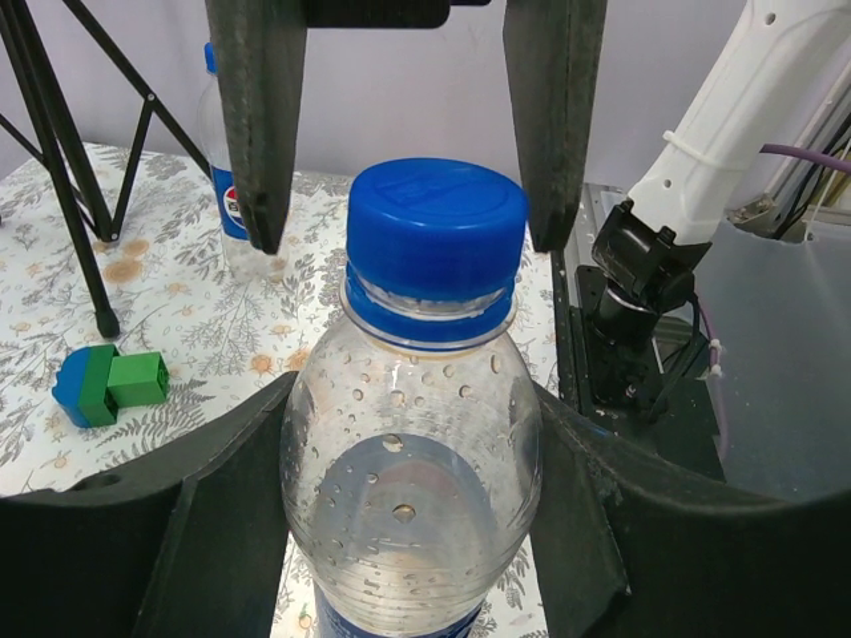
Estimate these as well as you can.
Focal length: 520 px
Compare the depth of the plain blue cap at column 435, row 225 and the floral table cover at column 226, row 335. Which is farther?
It would be the floral table cover.
Tell me if the plain blue cap at column 435, row 225 is wider than 5 centimetres.
No
Camera distance of the bottle at column 412, row 455?
Looks like 9.5 centimetres.
Judging from the image, how far is the plain blue cap at column 435, row 225 from the floral table cover at column 226, row 335?
My estimate is 47.3 centimetres.
